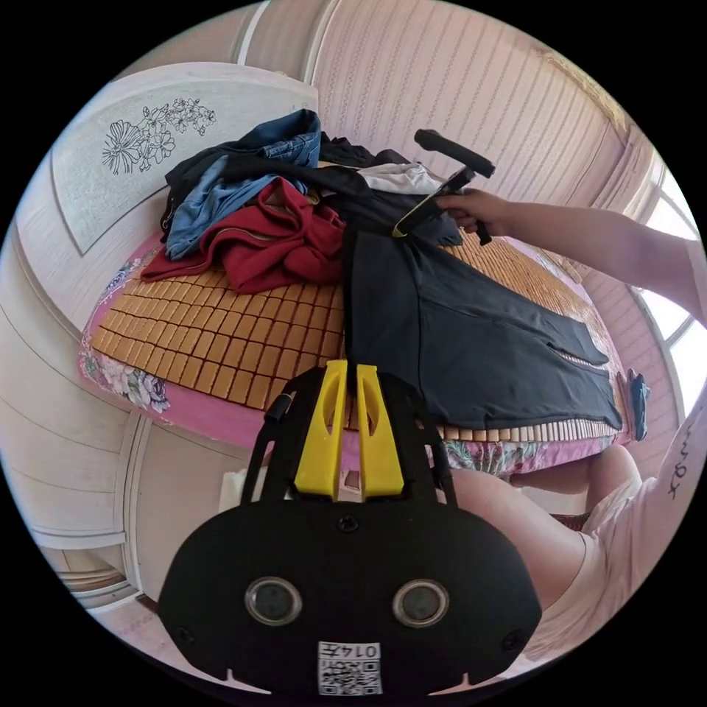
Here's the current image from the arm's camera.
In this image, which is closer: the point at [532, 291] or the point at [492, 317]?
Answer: The point at [492, 317]
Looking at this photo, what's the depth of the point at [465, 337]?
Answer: 12.1 inches
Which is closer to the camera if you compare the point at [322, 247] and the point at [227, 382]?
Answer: The point at [227, 382]
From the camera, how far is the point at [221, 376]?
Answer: 8.5 inches
